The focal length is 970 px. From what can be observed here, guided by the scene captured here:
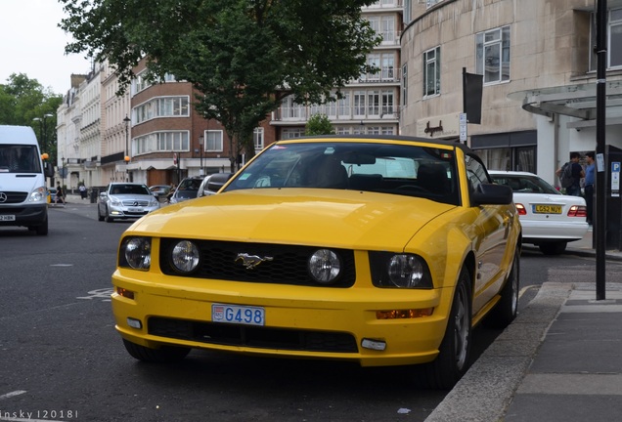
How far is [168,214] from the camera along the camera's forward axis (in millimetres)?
5711

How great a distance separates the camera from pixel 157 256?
5410 millimetres

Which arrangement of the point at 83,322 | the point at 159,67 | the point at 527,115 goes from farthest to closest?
1. the point at 159,67
2. the point at 527,115
3. the point at 83,322

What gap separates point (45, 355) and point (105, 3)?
33.2 metres

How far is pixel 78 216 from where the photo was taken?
40719mm

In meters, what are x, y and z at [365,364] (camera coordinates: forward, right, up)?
(5.06, 0.28, -0.81)

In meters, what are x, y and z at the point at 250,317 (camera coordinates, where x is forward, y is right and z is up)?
(5.01, -0.31, -0.55)

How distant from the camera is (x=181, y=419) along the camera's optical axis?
4.70 meters

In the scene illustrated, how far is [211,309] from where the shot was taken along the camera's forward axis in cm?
509

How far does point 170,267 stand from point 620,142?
24067 mm

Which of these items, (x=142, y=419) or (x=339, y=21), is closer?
(x=142, y=419)

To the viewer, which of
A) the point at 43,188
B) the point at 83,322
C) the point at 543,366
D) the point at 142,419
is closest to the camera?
the point at 142,419

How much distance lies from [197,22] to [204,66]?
188 inches

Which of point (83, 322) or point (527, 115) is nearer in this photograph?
point (83, 322)

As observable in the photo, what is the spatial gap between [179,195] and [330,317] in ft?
95.4

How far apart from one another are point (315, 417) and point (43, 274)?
8.35m

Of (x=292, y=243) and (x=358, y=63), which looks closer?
(x=292, y=243)

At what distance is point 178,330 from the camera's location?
5320 mm

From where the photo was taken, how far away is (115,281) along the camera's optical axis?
558 centimetres

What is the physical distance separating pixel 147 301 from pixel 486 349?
2415mm

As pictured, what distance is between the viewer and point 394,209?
18.5 feet

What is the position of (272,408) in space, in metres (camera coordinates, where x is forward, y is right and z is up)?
(4.95, -0.20, -1.01)

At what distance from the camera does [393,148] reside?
693 centimetres
